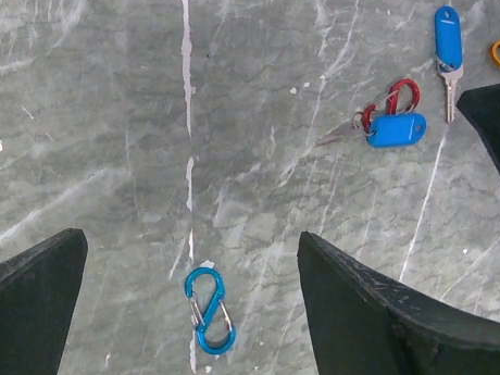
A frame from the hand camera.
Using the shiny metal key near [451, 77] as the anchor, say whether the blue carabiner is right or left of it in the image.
left
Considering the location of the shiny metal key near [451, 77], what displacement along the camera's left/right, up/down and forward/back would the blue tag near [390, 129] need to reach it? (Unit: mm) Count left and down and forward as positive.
-58, -43, +30
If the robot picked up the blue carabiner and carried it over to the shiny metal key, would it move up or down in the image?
up
